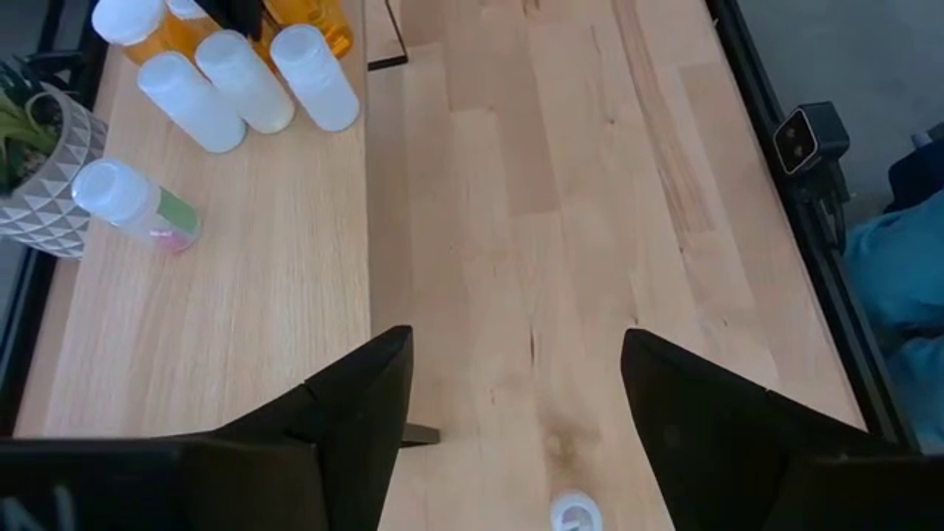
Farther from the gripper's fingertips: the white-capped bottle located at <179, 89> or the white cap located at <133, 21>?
white cap
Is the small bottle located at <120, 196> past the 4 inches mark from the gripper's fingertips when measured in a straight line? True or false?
true
